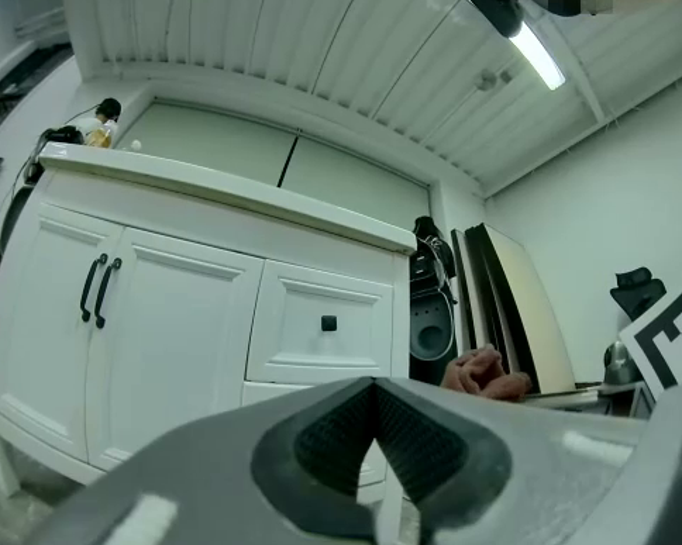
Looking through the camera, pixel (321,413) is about 0.07 meters away.
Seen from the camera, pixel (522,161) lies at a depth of 1.92 meters.
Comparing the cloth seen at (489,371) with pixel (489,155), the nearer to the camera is the cloth seen at (489,371).
